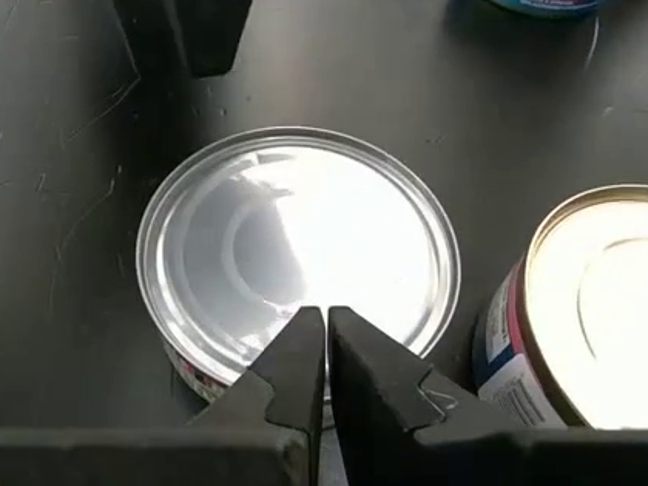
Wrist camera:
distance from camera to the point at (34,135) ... 18 cm.
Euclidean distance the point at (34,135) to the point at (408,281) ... 15 cm.
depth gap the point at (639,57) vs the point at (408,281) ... 13 cm.
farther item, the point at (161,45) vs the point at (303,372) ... The point at (161,45).
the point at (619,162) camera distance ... 21 cm.
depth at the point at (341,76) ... 22 cm.
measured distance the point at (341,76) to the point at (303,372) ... 17 cm.
